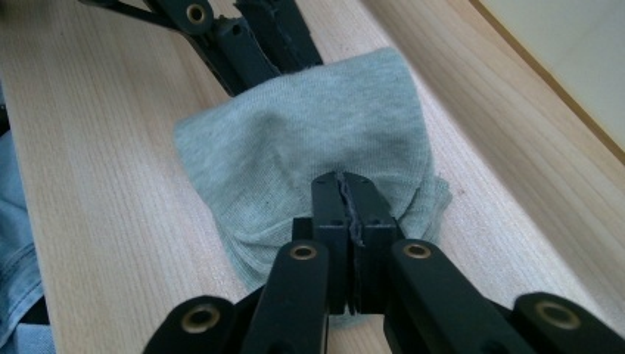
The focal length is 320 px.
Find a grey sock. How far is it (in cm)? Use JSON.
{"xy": [310, 155], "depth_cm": 8.8}
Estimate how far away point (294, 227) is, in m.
0.076
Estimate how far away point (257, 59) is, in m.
0.102
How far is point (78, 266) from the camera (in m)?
0.123
